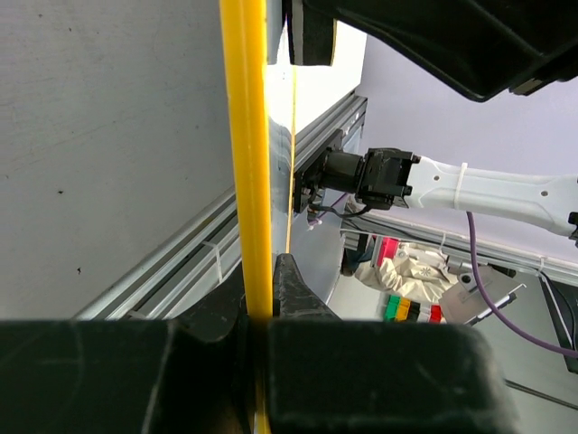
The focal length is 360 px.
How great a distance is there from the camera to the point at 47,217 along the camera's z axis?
16.8 centimetres

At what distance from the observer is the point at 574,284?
30.79 inches

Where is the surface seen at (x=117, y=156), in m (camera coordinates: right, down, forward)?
(-0.093, -0.036, 0.198)

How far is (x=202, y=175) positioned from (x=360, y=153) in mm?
640

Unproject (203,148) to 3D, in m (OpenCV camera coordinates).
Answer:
(-0.061, -0.055, 0.273)

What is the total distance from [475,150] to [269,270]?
0.793 meters

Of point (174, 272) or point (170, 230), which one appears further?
point (174, 272)

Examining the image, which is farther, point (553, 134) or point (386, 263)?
point (386, 263)

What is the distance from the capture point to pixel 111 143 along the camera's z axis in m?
0.191

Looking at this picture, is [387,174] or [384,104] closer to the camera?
[387,174]

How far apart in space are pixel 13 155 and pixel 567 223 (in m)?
0.507

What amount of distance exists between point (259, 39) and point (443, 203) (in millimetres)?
480

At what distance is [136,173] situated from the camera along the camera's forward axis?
215 mm

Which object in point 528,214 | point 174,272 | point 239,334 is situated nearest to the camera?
point 239,334

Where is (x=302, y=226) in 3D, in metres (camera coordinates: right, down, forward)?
(0.032, 0.010, 0.573)

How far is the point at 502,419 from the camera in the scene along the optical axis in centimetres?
2.9

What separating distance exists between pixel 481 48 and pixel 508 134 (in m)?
0.699

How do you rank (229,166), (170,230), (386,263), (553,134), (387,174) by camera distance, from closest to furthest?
(170,230) < (229,166) < (387,174) < (553,134) < (386,263)

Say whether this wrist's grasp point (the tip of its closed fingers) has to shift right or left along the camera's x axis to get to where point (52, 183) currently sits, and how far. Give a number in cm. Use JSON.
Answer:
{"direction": "left", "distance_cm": 10.3}

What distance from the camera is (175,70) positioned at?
223 mm

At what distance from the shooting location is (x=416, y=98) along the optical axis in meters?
0.734

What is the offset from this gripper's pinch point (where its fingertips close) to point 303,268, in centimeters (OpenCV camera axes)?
(4.6, 7.4, 51.3)

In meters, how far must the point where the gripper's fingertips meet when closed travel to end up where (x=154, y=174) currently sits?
0.121

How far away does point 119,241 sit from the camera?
0.216 m

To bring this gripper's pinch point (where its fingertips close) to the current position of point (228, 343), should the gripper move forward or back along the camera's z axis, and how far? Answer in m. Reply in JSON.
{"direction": "back", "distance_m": 0.088}

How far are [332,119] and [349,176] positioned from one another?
12.9 centimetres

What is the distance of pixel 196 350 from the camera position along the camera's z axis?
0.143ft
